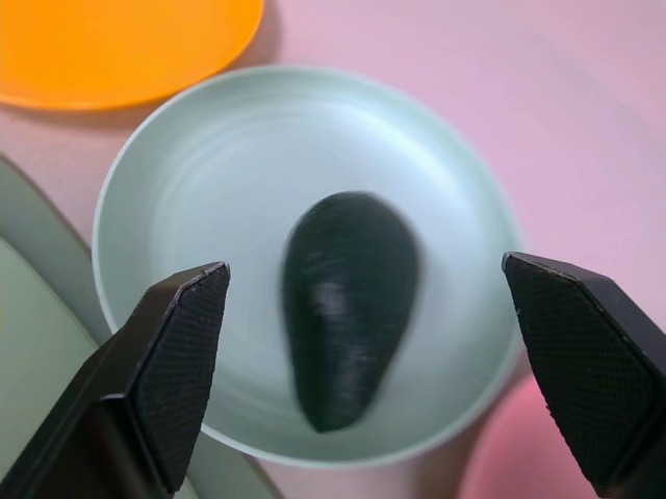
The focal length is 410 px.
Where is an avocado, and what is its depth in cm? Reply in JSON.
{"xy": [350, 317], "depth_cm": 14.0}
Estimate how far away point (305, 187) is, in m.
0.215
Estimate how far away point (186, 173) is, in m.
0.194
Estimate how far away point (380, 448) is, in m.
0.148
